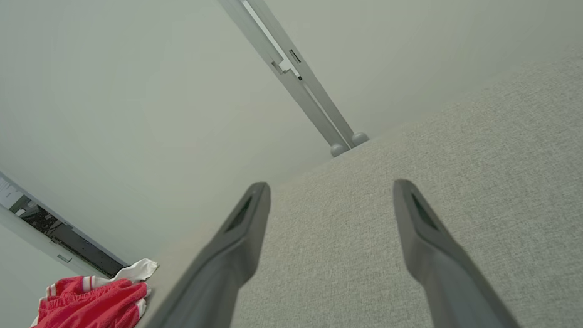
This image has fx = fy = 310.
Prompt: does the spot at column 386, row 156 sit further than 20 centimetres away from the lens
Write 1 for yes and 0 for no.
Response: 1

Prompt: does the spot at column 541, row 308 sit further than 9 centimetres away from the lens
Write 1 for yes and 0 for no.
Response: 1

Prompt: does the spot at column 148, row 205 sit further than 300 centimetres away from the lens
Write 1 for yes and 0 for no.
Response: 0

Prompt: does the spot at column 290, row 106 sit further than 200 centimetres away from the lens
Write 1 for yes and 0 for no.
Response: 0

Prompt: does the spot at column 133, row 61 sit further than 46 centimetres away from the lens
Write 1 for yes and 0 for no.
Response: 1

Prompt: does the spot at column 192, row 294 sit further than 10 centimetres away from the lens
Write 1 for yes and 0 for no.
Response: 0

